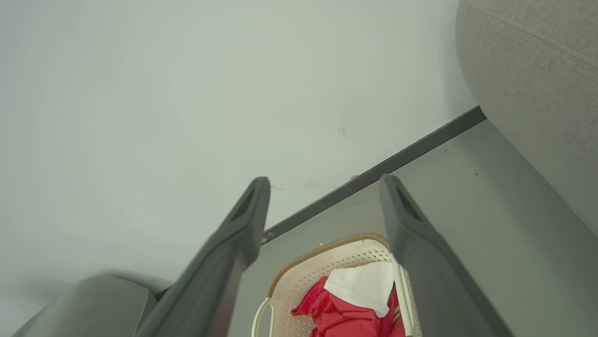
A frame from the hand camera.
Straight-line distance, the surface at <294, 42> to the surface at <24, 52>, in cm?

around 48.2cm

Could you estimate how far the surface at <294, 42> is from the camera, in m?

around 0.491m

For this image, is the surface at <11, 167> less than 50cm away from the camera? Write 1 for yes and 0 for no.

0

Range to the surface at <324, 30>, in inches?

around 18.7in

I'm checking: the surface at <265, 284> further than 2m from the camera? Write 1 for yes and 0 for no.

0

